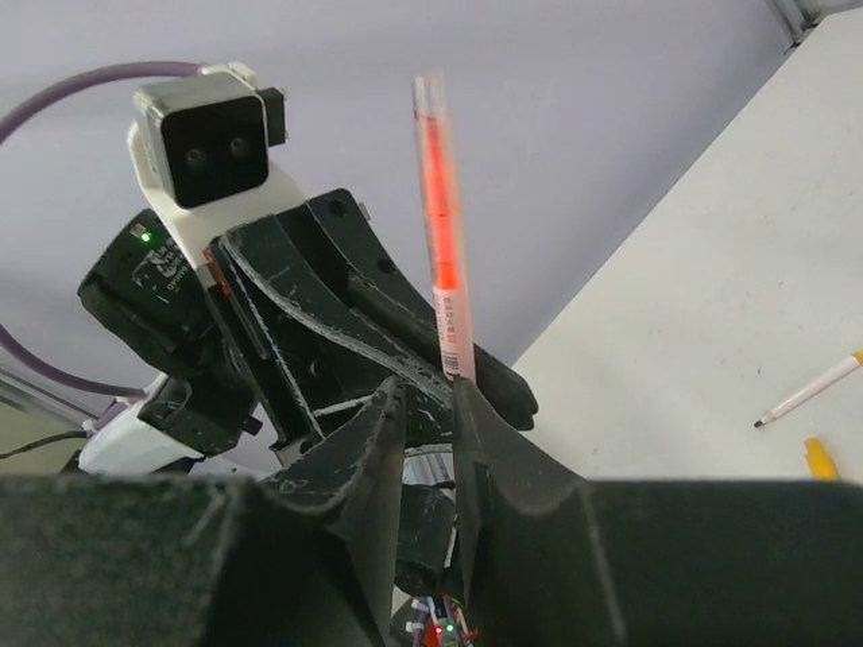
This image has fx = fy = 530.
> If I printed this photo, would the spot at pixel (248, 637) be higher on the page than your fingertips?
no
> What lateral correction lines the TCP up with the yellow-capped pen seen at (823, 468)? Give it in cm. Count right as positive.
26.0
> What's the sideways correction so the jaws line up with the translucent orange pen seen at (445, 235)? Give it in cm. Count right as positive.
0.4
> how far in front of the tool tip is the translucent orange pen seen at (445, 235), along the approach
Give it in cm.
2.4
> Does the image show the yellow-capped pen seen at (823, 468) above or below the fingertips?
below
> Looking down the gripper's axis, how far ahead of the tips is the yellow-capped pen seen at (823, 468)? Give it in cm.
6.6
